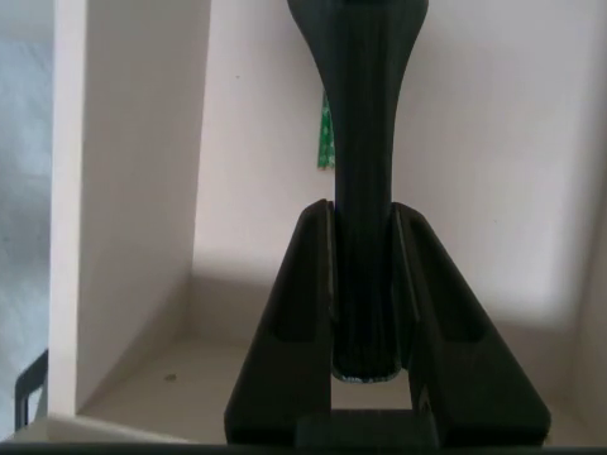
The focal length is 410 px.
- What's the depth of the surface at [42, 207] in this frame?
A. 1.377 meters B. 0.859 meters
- B
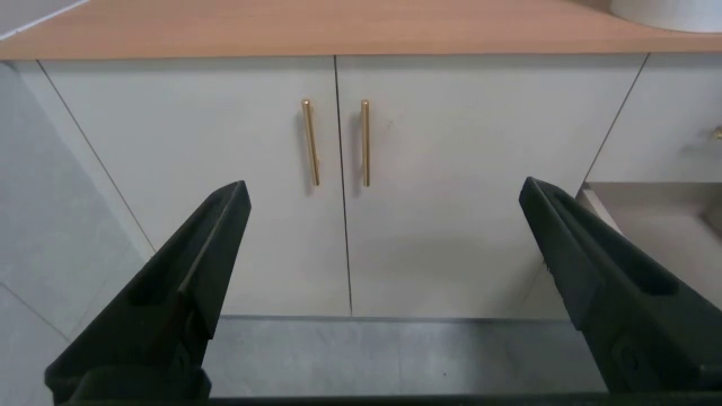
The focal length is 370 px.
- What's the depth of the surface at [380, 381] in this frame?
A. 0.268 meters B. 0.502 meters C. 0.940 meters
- C
